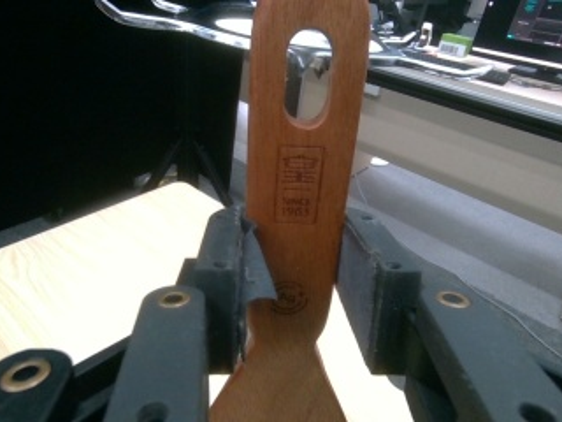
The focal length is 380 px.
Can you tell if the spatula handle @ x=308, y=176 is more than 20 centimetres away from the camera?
No

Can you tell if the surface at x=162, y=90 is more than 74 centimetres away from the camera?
Yes

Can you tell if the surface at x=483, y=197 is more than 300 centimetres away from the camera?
No

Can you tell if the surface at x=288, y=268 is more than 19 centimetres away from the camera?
No

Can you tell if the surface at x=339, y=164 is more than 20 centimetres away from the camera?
No

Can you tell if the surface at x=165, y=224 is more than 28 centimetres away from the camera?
Yes

